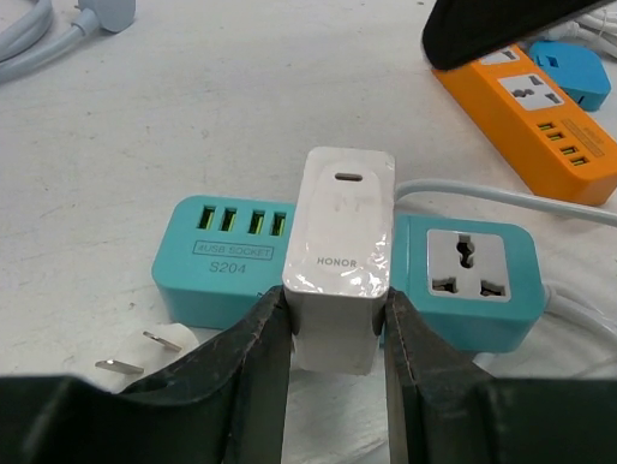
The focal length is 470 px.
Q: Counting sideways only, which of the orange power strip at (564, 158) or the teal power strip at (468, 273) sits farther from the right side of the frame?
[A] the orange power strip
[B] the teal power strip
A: B
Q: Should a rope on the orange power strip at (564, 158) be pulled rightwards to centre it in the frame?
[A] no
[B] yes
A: A
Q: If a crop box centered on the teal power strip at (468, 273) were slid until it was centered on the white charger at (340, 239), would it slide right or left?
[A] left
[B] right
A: A
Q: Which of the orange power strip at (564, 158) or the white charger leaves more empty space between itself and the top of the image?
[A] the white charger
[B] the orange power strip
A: A
